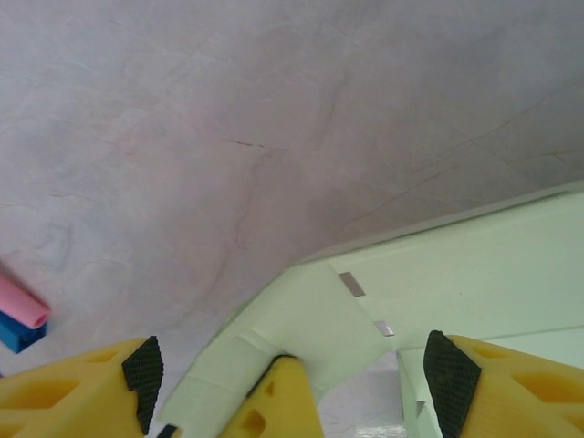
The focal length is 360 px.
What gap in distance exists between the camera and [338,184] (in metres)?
0.193

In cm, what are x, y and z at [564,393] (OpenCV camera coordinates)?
(5.1, 3.2, 6.6)

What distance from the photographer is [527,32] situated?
13.9 centimetres

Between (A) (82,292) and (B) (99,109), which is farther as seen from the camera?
(A) (82,292)

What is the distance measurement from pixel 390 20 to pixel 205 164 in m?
0.128

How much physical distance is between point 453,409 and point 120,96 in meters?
0.242

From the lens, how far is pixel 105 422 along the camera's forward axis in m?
0.068

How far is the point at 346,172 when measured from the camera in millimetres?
189

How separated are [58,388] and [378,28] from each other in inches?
6.74

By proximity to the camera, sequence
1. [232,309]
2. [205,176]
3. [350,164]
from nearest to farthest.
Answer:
1. [350,164]
2. [205,176]
3. [232,309]

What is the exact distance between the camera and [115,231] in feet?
0.920

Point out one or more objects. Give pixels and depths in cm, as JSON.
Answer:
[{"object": "stick", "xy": [18, 300], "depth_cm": 35.4}]

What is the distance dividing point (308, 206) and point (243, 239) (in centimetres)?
5.3

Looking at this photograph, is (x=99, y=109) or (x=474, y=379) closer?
(x=474, y=379)

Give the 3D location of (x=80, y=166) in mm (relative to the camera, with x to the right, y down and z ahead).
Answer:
(-157, -41, 269)

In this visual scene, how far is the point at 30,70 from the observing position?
0.831 feet

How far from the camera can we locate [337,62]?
171mm

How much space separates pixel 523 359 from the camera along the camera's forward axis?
73 mm
